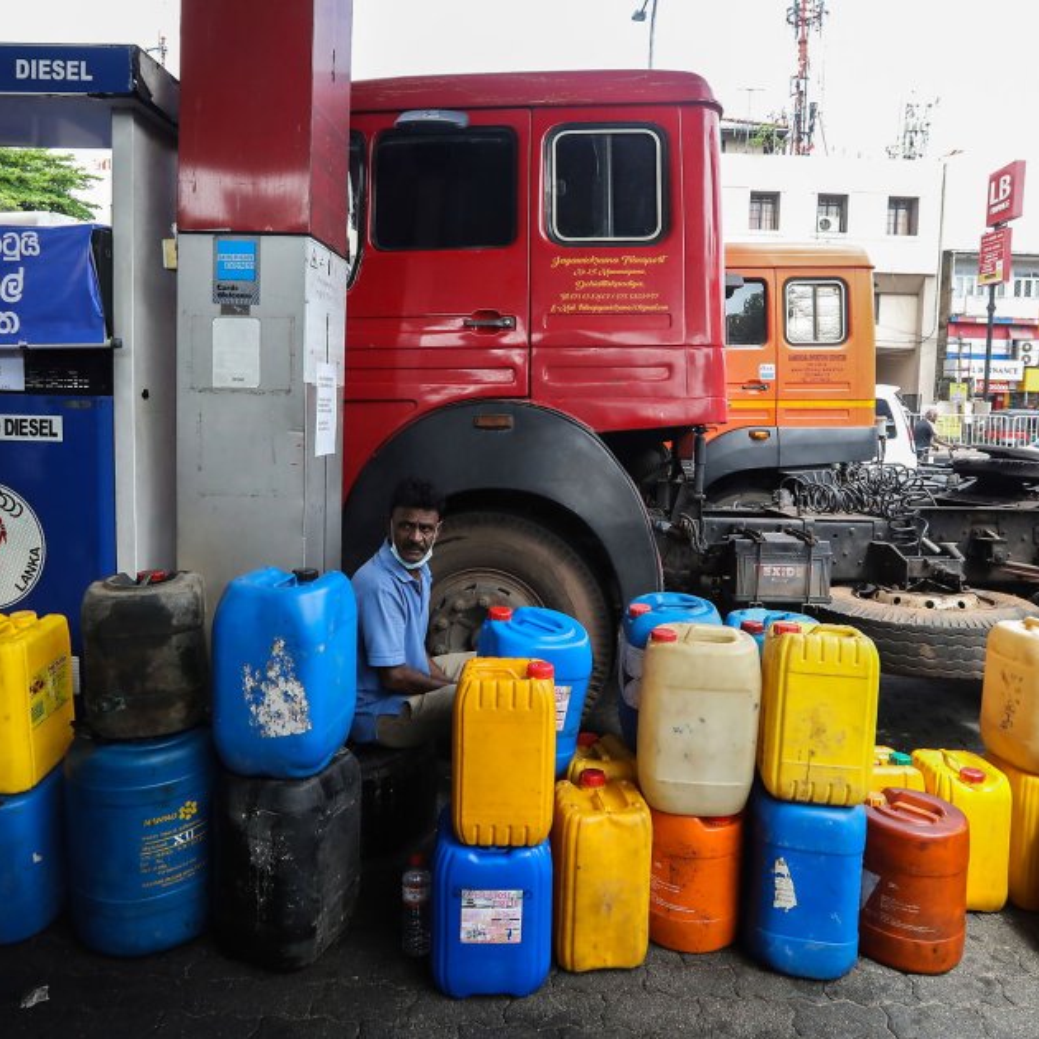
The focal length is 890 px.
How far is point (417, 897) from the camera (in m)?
2.617
